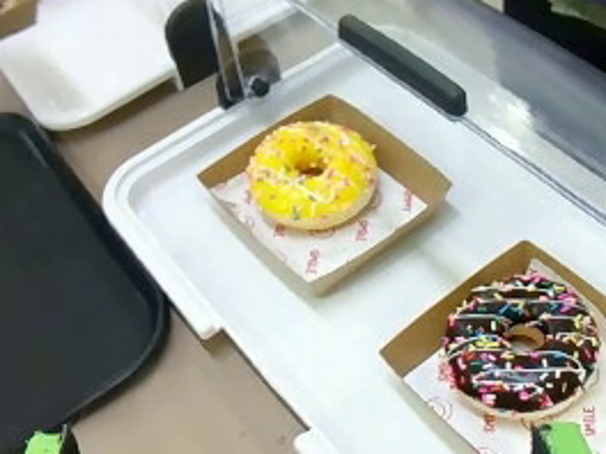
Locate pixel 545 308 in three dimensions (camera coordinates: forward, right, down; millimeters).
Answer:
(488, 146, 50)

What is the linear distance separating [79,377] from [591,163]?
1.203ft

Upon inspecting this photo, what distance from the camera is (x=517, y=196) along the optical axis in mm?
593

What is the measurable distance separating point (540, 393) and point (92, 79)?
19.82 inches

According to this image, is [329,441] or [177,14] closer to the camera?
[329,441]

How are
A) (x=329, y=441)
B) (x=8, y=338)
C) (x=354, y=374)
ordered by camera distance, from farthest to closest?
1. (x=8, y=338)
2. (x=354, y=374)
3. (x=329, y=441)

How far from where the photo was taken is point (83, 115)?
0.699m

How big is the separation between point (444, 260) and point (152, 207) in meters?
0.226

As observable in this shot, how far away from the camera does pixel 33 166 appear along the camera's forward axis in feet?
2.294

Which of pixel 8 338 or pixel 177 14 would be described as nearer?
pixel 8 338

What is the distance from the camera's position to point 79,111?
0.713m

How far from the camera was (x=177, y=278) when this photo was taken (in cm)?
56.8

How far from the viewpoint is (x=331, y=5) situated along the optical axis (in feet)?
1.557

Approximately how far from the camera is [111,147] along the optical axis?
0.700 meters

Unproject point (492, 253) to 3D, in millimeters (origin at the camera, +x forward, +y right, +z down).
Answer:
(566, 131, 19)

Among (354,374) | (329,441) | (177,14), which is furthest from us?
(177,14)

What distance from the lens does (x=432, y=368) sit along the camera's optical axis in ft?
1.638

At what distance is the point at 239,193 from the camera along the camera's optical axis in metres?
0.624

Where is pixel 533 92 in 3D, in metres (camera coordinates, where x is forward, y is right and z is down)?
(0.408, 0.117, -0.068)

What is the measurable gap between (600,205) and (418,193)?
253 mm

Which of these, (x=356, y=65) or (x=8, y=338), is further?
(x=356, y=65)

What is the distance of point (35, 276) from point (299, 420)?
243mm

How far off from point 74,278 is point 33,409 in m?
0.111
